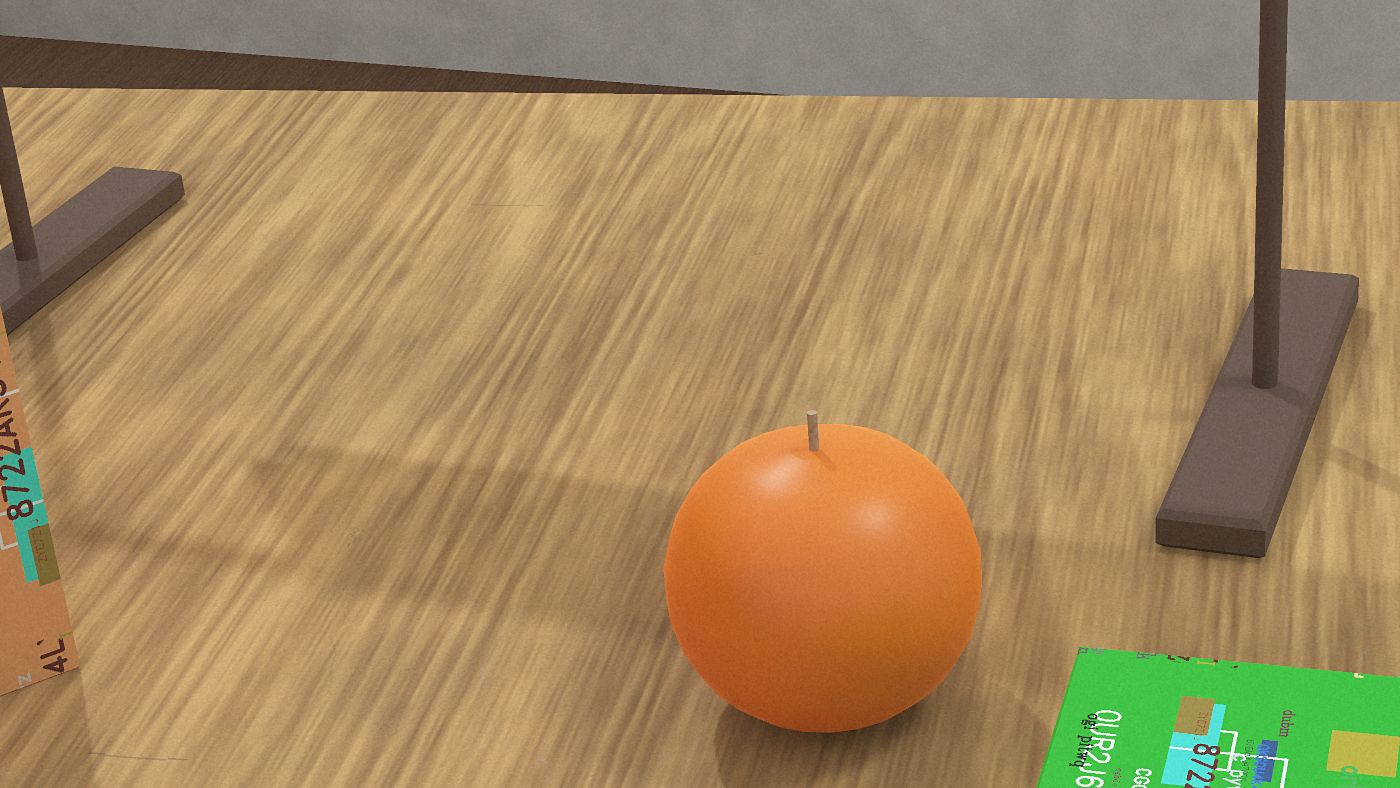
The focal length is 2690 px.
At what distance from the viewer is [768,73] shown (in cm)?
337.6

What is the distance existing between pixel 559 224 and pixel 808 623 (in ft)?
1.17

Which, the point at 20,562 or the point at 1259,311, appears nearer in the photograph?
the point at 20,562

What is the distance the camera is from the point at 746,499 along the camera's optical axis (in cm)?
64.8

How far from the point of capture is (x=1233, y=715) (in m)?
0.58

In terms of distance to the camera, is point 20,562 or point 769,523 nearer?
point 769,523

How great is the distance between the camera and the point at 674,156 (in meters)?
1.01

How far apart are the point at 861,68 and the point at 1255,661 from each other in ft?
8.78

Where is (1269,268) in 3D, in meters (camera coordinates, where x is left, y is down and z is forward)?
(-0.164, -0.036, 0.775)

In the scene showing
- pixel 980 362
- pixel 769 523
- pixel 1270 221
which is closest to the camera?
pixel 769 523

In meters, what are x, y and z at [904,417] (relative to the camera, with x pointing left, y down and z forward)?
(-0.062, 0.007, 0.820)

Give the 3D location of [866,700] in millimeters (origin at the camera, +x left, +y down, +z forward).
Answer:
(-40, 74, 648)

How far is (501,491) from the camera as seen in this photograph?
79.9cm

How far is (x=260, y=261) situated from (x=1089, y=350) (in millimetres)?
301

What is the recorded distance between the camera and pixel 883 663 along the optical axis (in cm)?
64.2

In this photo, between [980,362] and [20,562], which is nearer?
[20,562]

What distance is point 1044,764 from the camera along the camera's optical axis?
57.2cm

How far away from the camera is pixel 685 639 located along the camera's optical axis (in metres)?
0.66

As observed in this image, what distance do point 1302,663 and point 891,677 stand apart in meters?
0.12

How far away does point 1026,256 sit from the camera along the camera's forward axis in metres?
0.91

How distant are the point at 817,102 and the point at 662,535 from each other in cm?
32.5

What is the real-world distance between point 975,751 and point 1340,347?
0.770 feet

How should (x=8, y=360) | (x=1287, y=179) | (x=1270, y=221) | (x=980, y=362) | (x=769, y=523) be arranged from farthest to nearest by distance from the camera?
(x=1287, y=179) > (x=980, y=362) > (x=1270, y=221) > (x=8, y=360) > (x=769, y=523)
